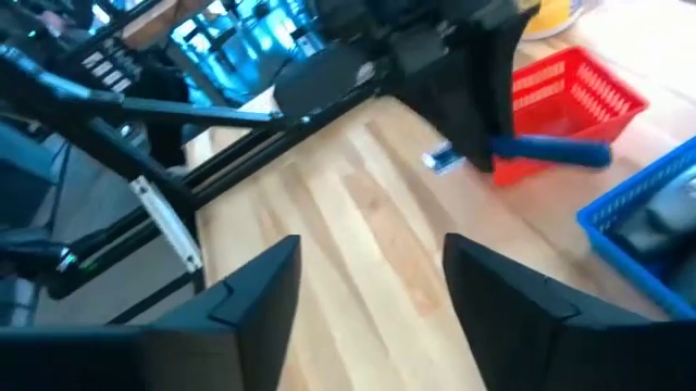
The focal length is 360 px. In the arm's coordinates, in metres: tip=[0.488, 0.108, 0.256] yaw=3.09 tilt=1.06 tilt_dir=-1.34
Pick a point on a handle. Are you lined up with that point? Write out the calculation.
Handle: at (542, 147)
Spot straight below the gripper: (495, 380)
Error right in the picture ≈ 0.067 m
Error up in the picture ≈ 0.082 m
Picture right, in the arm's axes = (cos(yaw), sin(yaw)) = (cos(3.09), sin(3.09)) = (-0.999, 0.052)
Picture up, in the arm's axes = (-sin(yaw), cos(yaw)) = (-0.052, -0.999)
Move = error right × picture right + error up × picture up = 0.067 × (-0.999, 0.052) + 0.082 × (-0.052, -0.999) = (-0.071, -0.078) m
Target = tip + move = (0.488, 0.108) + (-0.071, -0.078) = (0.417, 0.030) m
Length of the move = √((-0.071)² + (-0.078)²) = 0.105 m
Lined up (within 0.02 m)? 0.105 ≥ 0.02, so no
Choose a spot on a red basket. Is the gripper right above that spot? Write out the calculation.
Red basket: at (573, 102)
Spot straight below the gripper: (495, 380)
Error right in the picture ≈ 0.151 m
Error up in the picture ≈ 0.276 m
Picture right, in the arm's axes = (cos(yaw), sin(yaw)) = (cos(3.09), sin(3.09)) = (-0.999, 0.052)
Picture up, in the arm's axes = (-sin(yaw), cos(yaw)) = (-0.052, -0.999)
Move = error right × picture right + error up × picture up = 0.151 × (-0.999, 0.052) + 0.276 × (-0.052, -0.999) = (-0.165, -0.268) m
Target = tip + move = (0.488, 0.108) + (-0.165, -0.268) = (0.323, -0.160) m
Length of the move = √((-0.165)² + (-0.268)²) = 0.315 m
Lined up (within 0.02 m)? 0.315 ≥ 0.02, so no
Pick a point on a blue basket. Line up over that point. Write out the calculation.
Blue basket: at (612, 206)
Spot straight below the gripper: (495, 380)
Error right in the picture ≈ 0.126 m
Error up in the picture ≈ 0.117 m
Picture right, in the arm's axes = (cos(yaw), sin(yaw)) = (cos(3.09), sin(3.09)) = (-0.999, 0.052)
Picture up, in the arm's axes = (-sin(yaw), cos(yaw)) = (-0.052, -0.999)
Move = error right × picture right + error up × picture up = 0.126 × (-0.999, 0.052) + 0.117 × (-0.052, -0.999) = (-0.132, -0.110) m
Target = tip + move = (0.488, 0.108) + (-0.132, -0.110) = (0.356, -0.002) m
Length of the move = √((-0.132)² + (-0.110)²) = 0.172 m
Lined up before moving (within 0.02 m)? 0.172 ≥ 0.02, so no
